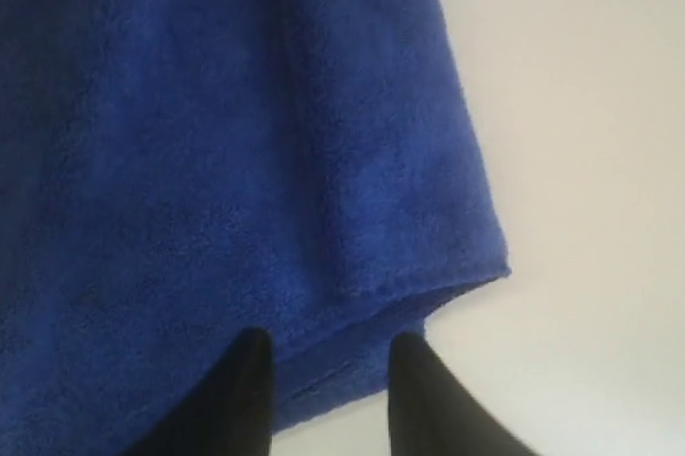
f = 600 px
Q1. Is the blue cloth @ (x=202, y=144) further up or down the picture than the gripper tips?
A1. up

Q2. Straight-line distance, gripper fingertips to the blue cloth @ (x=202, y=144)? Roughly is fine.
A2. 7 centimeters

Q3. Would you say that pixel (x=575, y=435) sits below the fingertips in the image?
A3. yes

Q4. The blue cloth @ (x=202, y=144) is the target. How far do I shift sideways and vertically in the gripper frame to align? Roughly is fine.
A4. 3 centimeters to the left and 4 centimeters up

